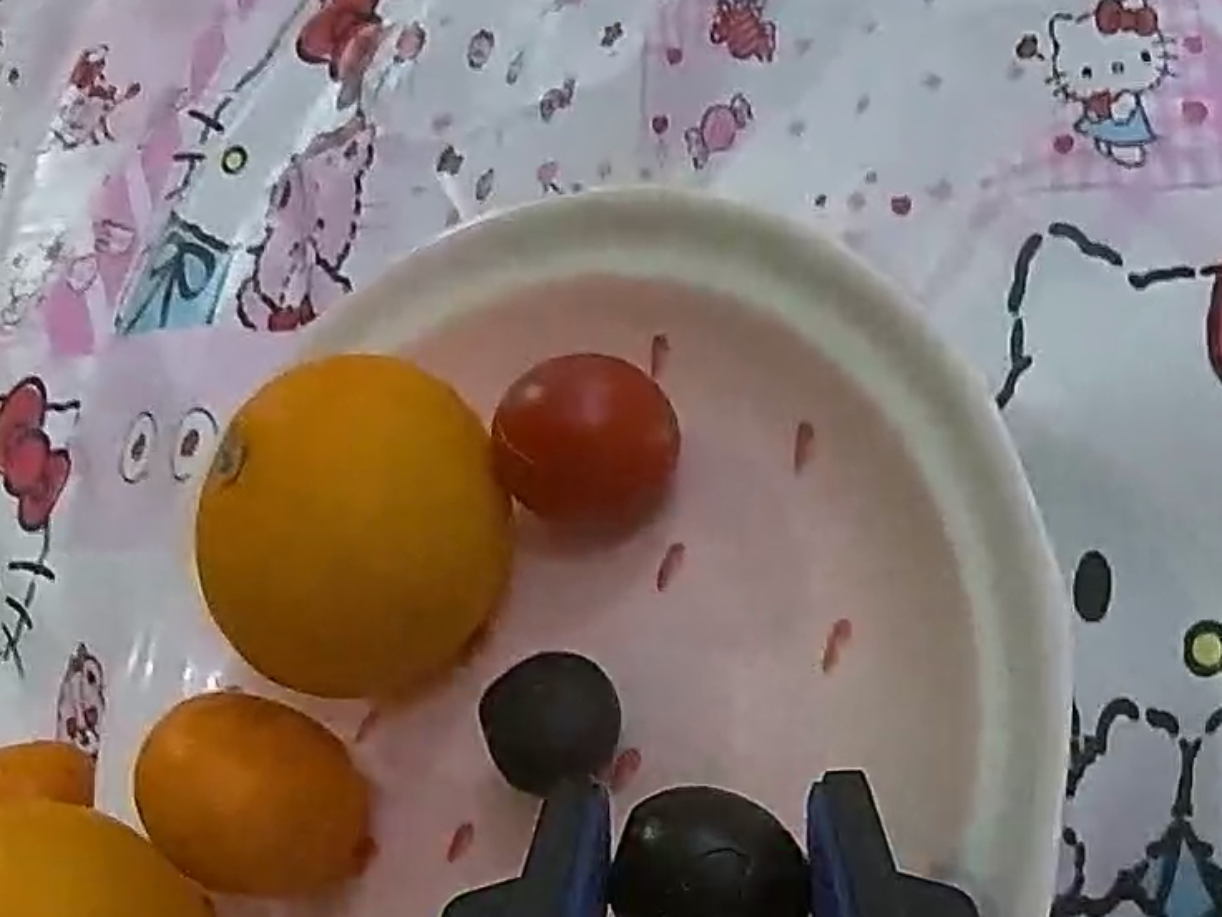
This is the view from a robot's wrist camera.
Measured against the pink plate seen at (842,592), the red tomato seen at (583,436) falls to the left in the image.
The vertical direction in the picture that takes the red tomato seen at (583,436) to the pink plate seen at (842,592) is down.
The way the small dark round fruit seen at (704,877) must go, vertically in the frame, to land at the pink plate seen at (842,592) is up.
